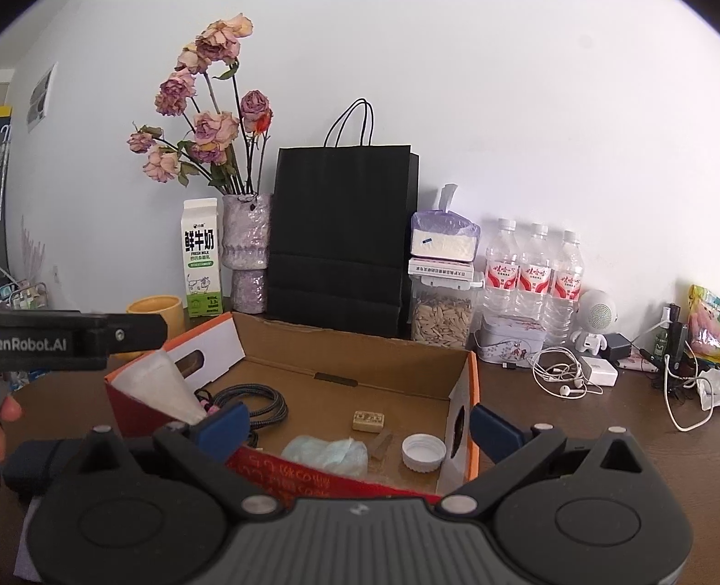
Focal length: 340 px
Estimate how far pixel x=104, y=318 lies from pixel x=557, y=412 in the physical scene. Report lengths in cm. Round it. 47cm
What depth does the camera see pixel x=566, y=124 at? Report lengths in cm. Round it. 50cm
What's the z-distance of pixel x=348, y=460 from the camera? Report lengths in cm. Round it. 22cm
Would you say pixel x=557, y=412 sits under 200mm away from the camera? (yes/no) No
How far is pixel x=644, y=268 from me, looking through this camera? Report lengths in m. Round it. 0.50m
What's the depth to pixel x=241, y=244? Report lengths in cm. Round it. 62cm
